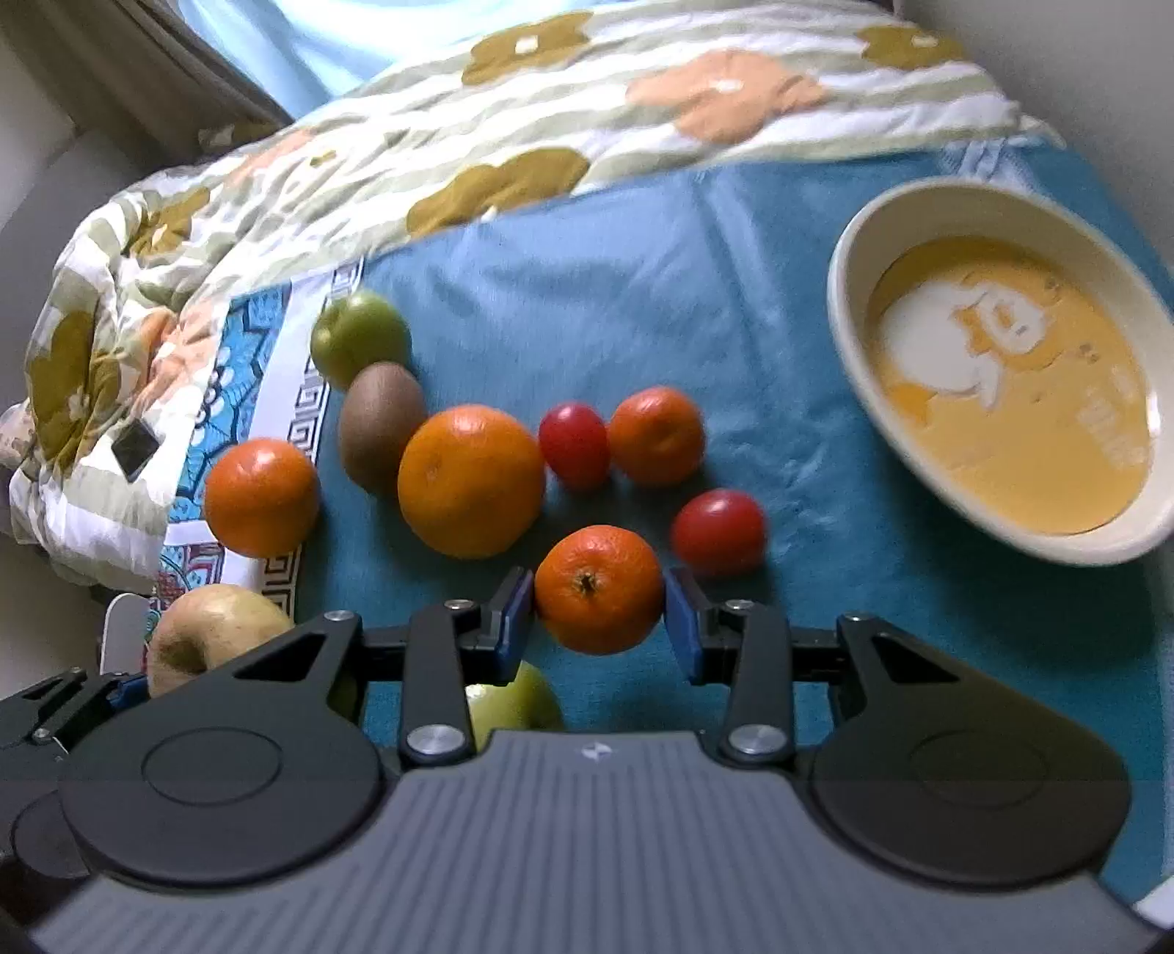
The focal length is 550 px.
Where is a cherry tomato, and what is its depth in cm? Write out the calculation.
Position in the image: (719, 531)
Endpoints: (671, 532), (766, 532)
Size in the image = 766 − 671 = 95 px
Physical size ≈ 3.4 cm
Depth = focal length × physical size ÷ size in the image = 550 × 3.4 ÷ 95 = 19.7 cm
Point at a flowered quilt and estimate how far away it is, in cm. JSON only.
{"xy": [585, 100], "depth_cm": 70.7}
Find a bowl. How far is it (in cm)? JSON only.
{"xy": [927, 210], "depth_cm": 22.0}
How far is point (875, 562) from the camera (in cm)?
18.1
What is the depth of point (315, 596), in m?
0.232
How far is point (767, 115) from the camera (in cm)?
62.0
